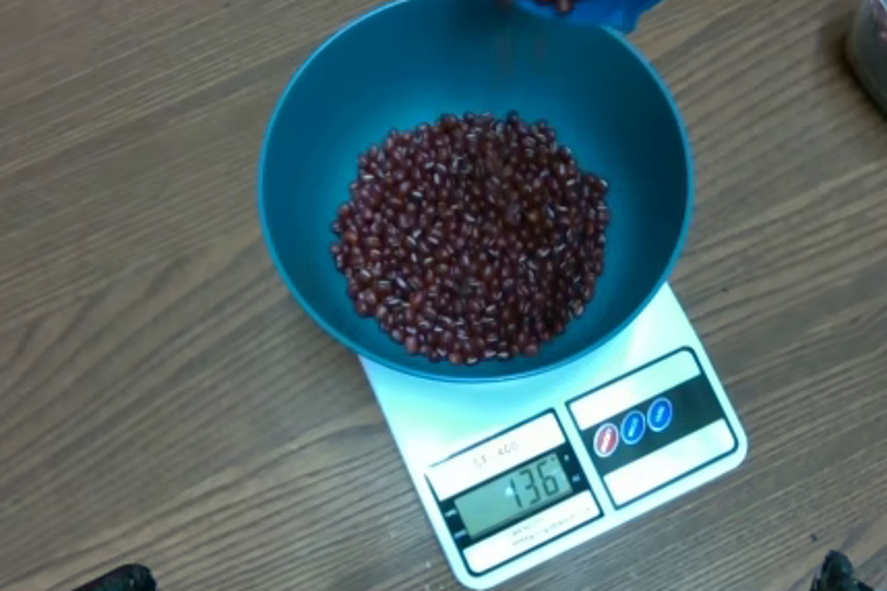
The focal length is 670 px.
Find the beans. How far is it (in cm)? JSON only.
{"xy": [474, 234], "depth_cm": 30.2}
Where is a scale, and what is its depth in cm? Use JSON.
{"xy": [668, 441], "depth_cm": 32.1}
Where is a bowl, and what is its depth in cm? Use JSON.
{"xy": [302, 147], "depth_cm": 28.4}
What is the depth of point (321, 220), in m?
0.304
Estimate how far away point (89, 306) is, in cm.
35.5
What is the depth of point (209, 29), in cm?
39.7
